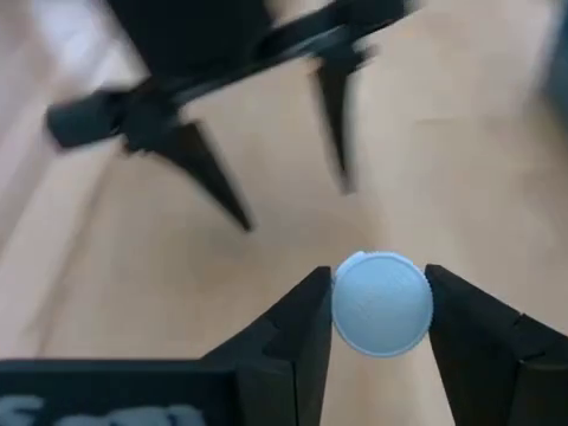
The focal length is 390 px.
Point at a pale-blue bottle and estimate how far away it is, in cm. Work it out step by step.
Pixel: (381, 303)
Endpoints: (382, 251), (382, 356)
Size in pixels = 356 − 251 = 105 px
Real size ≈ 2.6 cm
Distance from the camera = focal length × real size / size in pixels = 390 × 2.6 / 105 = 9.7 cm
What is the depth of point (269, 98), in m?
0.334
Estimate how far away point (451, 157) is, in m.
0.289
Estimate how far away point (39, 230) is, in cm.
24.3
